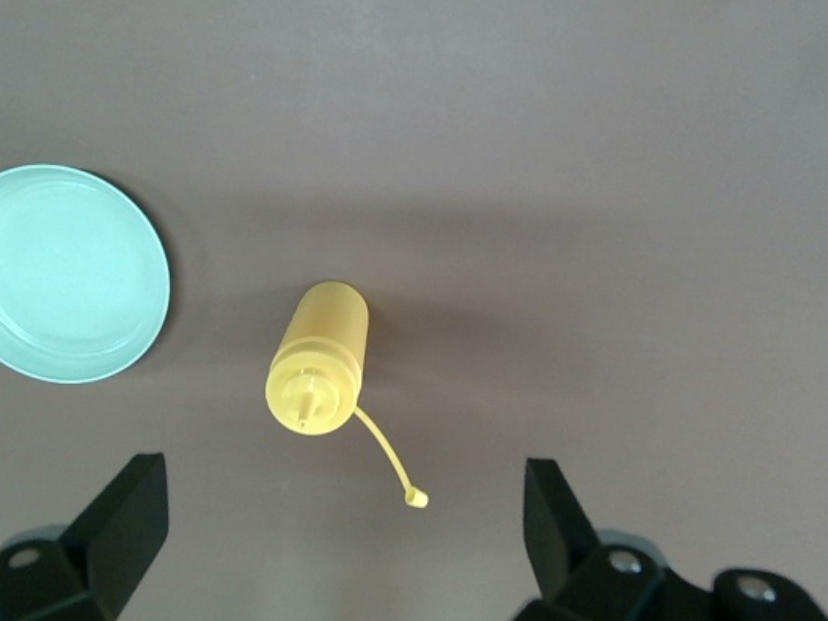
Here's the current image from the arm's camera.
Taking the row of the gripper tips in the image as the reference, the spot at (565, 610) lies below it.
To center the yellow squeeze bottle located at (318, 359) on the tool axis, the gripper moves 3.5 centimetres to the left and 3.9 centimetres down.
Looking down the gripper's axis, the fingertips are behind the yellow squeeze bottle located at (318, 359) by 23.3 centimetres.
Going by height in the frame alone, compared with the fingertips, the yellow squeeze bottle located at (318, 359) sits higher.
